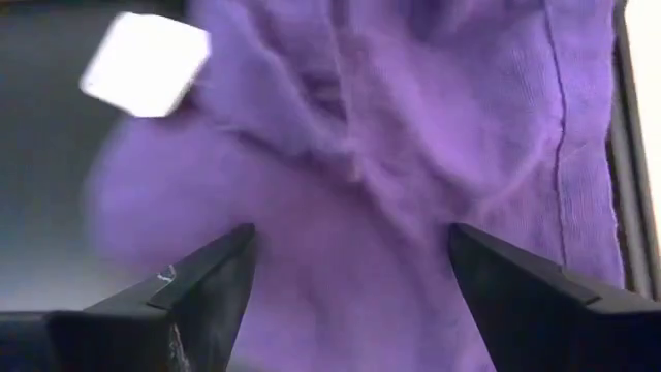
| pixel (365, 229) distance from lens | 122 mm |
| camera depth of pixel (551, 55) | 124 mm |
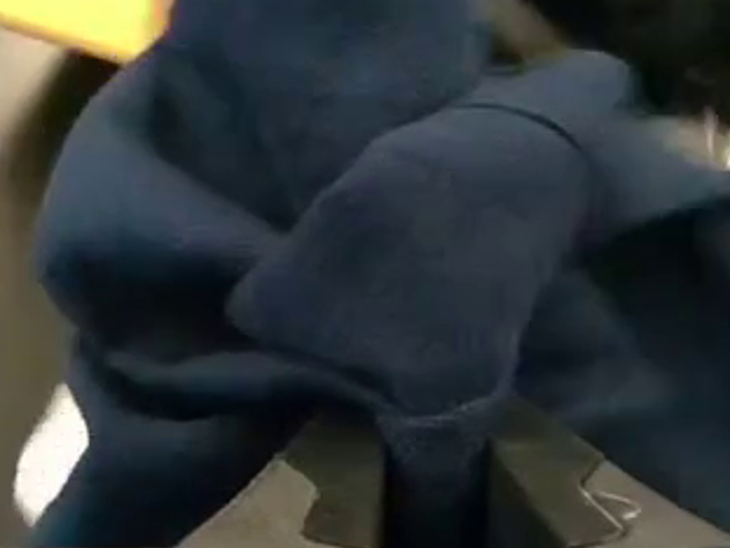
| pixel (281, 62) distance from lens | 105 mm |
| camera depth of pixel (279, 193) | 107 mm |
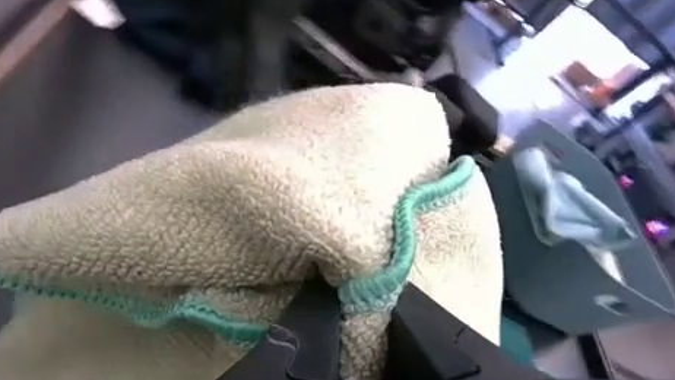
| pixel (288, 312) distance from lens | 80 mm |
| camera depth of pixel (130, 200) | 89 mm |
